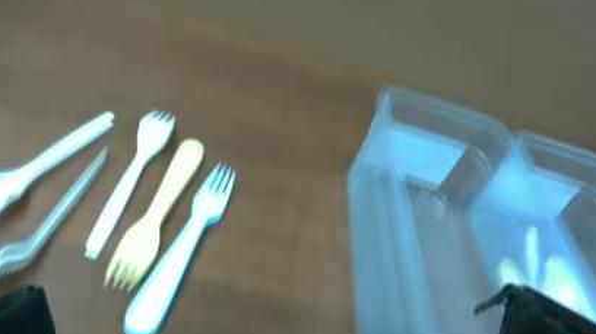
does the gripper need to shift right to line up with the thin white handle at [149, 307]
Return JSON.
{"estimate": false}
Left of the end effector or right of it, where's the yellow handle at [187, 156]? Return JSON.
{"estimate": "left"}
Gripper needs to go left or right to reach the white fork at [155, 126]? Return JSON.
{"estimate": "left"}
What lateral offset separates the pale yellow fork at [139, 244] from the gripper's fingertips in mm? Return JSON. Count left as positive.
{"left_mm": 100}
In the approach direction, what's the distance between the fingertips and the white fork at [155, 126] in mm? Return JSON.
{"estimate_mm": 325}
